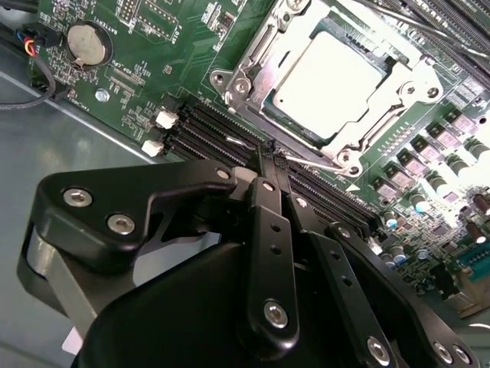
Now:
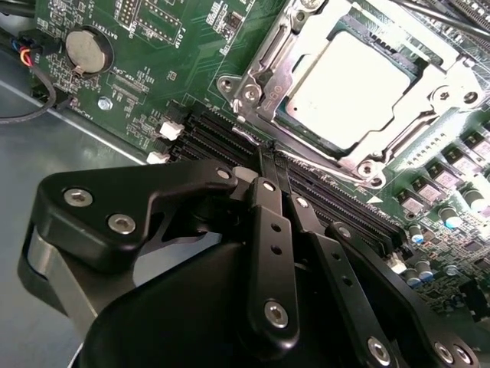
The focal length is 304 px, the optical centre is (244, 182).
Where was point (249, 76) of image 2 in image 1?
[240, 70]
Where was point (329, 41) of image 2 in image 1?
[311, 40]
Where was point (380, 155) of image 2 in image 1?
[357, 145]
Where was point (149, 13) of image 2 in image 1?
[149, 11]
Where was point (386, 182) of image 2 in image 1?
[362, 170]
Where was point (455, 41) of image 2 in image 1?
[418, 42]
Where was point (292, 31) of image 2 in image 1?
[278, 30]
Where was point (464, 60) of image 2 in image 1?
[426, 59]
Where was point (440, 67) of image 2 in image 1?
[407, 65]
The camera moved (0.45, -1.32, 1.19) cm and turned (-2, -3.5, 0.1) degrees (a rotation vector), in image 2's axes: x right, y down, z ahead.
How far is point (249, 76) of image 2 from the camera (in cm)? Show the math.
In image 1: (240, 70)
Lens distortion: small
Corrected for the turn = (240, 70) rotated by (2, 3.5, -0.1) degrees = (258, 58)
Shift in y = 58 − 76 = -18 px
Pixels from centre = 58 − 182 = -124 px
Depth = (focal length × move down − pixels from centre × move ahead) ÷ shift = (304 × (-1.32) − (-124) × 1.19) ÷ (-18) = (-401.28 − (-147.56)) ÷ (-18) = -253.72 ÷ (-18) = 14.1 cm
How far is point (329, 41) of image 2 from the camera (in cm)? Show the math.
In image 1: (311, 40)
Lens distortion: small
Corrected for the turn = (311, 40) rotated by (2, 3.5, -0.1) degrees = (332, 24)
Shift in y = 24 − 41 = -17 px
Pixels from centre = 24 − 182 = -158 px
Depth = (focal length × move down − pixels from centre × move ahead) ÷ shift = (304 × (-1.32) − (-158) × 1.19) ÷ (-17) = (-401.28 − (-188.02)) ÷ (-17) = -213.26 ÷ (-17) = 12.5 cm
